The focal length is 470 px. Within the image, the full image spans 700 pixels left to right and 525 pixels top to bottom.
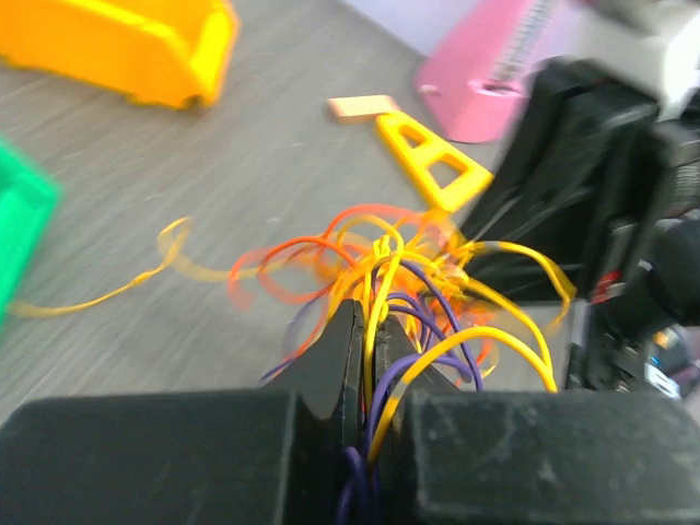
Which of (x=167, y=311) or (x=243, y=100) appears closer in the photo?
(x=167, y=311)

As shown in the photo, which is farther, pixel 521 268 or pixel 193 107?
pixel 193 107

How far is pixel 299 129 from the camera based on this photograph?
1.520 ft

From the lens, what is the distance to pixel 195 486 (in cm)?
3.1

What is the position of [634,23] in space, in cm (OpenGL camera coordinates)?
(10.5, 8.8, -16.6)

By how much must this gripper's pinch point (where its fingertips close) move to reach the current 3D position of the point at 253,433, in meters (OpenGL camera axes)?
(-0.014, 0.006, 0.113)

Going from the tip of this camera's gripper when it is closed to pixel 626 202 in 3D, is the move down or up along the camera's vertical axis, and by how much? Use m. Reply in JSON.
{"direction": "up", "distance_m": 0.043}

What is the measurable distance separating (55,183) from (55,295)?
0.090 meters

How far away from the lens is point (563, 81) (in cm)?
18.4

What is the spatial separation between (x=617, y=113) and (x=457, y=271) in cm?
9.0

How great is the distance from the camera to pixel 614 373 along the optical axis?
427mm

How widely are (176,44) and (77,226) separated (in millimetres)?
153

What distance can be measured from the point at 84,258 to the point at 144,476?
0.333 meters

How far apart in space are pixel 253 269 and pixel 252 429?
0.333 meters

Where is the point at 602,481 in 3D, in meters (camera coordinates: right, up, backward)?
(0.016, -0.014, -0.030)

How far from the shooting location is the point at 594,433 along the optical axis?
32 millimetres

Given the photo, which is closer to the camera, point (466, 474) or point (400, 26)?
point (466, 474)

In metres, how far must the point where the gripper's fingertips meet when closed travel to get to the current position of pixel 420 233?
0.304

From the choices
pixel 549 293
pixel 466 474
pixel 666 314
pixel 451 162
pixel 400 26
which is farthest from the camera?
pixel 400 26

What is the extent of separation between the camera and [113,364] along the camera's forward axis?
0.294 meters

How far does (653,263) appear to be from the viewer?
39.7 centimetres

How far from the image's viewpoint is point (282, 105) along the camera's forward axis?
47.3 cm

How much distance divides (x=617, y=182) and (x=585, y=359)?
0.299m

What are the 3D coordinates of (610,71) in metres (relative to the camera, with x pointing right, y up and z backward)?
(0.106, 0.078, -0.184)

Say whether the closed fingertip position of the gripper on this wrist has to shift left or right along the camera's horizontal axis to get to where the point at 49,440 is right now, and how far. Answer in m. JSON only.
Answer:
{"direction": "left", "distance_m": 0.027}

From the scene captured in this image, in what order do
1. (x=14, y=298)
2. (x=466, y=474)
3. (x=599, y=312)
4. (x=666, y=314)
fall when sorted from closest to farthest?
(x=466, y=474) → (x=14, y=298) → (x=666, y=314) → (x=599, y=312)

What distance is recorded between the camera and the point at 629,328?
1.454ft
